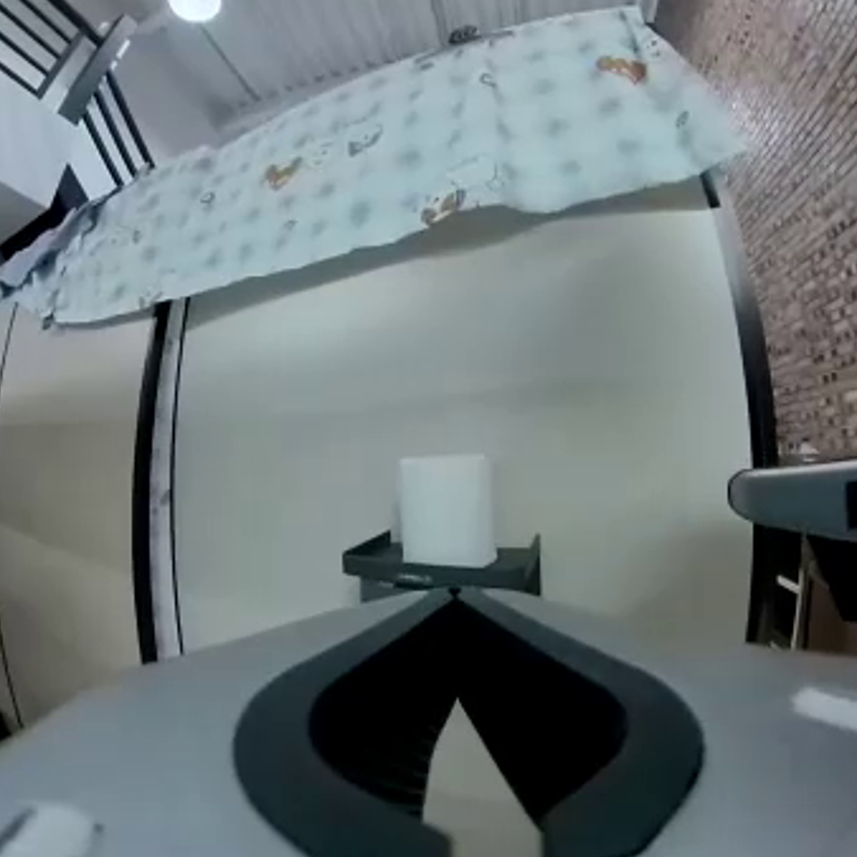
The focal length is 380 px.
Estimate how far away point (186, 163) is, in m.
0.684
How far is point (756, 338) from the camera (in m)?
0.328
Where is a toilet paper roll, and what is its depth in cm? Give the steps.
Pixel: (447, 493)
Edge pixels: (399, 514), (492, 509)
Size in the image = sqrt((492 - 399)^2 + (514 - 509)^2) = 93 px
True size ≈ 8.7 cm
Depth = focal length * true size / size in the image = 380 * 8.7 / 93 = 35.5 cm
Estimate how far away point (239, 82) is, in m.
3.384
